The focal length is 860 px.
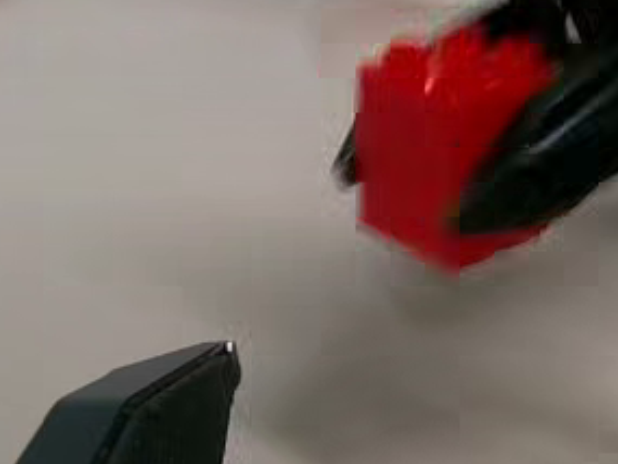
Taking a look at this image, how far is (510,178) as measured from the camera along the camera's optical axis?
183 mm

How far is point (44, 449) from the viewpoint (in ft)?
0.241

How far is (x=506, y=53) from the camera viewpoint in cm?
19.4

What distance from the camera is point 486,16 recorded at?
228 mm

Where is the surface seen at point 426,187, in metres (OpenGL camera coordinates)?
(0.027, 0.010, -0.194)

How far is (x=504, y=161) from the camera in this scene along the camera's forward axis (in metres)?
0.184

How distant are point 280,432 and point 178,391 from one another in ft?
0.449

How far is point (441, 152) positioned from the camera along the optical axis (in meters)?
0.187

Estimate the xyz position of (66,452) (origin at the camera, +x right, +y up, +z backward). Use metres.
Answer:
(-0.020, -0.018, -0.073)

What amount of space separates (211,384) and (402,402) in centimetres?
13.8

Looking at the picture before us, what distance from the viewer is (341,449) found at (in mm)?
209

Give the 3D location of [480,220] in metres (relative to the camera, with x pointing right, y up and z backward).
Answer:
(0.037, 0.003, -0.185)

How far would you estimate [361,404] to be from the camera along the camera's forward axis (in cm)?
22.5

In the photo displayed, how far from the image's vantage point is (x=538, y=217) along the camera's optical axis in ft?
0.615
